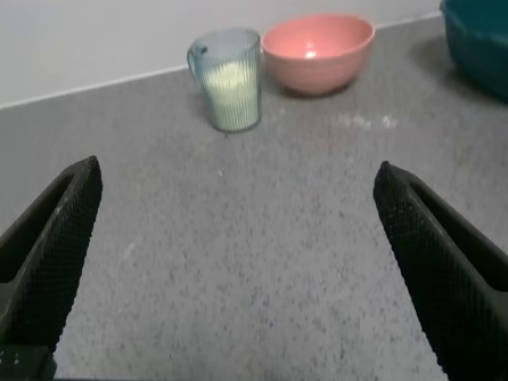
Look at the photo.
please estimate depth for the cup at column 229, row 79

Around 43 cm.

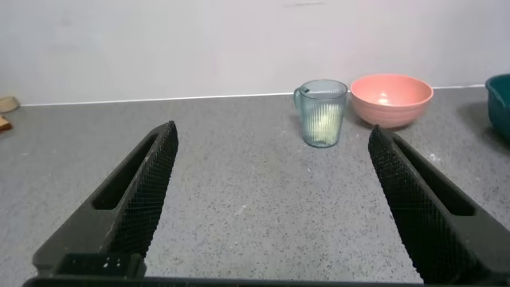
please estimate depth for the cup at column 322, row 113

Around 46 cm.

